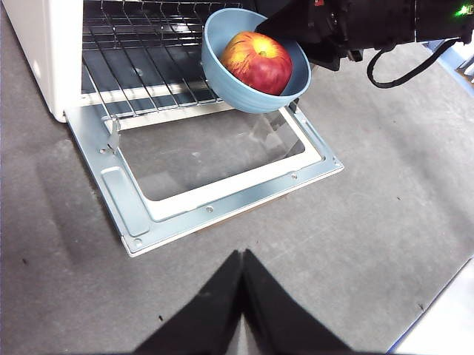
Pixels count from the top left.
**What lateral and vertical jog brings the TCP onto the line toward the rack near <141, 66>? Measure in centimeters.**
12.4 left, 5.4 up

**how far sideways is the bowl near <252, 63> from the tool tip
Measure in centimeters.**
0.9 right

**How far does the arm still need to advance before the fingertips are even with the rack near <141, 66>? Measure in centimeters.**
32.9

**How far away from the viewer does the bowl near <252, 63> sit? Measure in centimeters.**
34.0

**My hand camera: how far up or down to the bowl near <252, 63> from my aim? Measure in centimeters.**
6.0 up

